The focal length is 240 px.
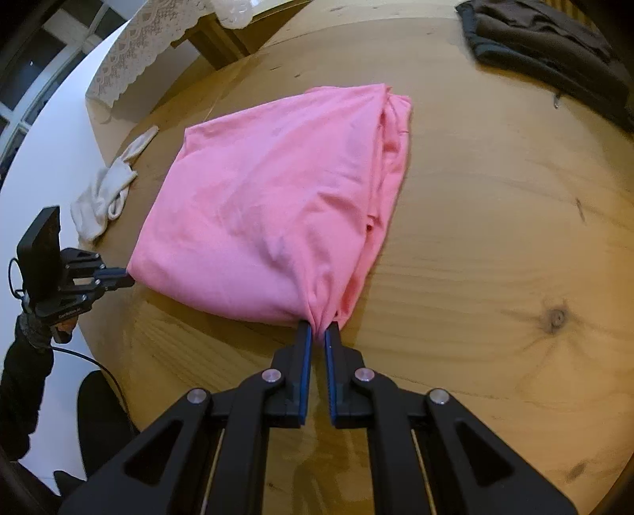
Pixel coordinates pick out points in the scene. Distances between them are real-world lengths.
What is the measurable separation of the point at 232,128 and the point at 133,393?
0.973 feet

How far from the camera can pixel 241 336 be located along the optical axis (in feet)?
0.486

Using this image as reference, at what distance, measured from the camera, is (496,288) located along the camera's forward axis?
9.5cm

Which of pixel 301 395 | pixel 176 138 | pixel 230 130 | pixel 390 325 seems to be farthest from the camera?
pixel 176 138

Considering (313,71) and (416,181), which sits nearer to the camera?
(416,181)

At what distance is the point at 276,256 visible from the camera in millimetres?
127

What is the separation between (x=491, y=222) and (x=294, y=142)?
0.433ft

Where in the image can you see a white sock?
(107, 190)

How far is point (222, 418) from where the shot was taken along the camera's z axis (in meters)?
0.061

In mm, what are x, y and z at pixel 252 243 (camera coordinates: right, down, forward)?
(-37, -13, 139)

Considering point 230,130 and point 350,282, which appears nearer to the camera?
point 350,282

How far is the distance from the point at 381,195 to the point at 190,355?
17.5 centimetres

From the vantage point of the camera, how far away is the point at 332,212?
0.127 meters

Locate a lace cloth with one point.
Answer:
(143,52)

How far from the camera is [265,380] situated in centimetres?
7.3

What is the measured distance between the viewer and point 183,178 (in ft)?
0.647

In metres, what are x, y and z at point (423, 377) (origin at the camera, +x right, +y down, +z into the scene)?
(0.051, 0.053, 0.099)

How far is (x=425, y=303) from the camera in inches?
4.33

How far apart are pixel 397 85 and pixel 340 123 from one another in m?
0.077
